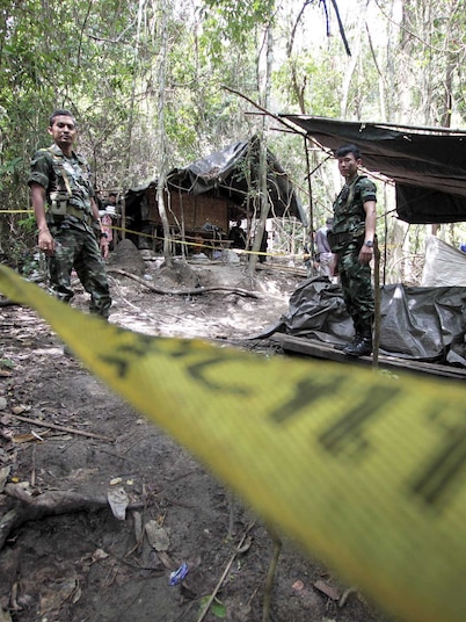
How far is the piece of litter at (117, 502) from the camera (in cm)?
212.1
